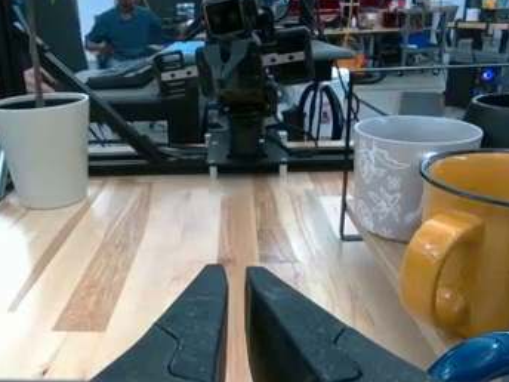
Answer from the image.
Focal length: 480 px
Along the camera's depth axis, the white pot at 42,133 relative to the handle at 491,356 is farther.
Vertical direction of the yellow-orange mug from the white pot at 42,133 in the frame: down
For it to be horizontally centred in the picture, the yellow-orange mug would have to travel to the left.
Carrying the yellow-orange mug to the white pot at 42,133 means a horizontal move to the left in the frame.
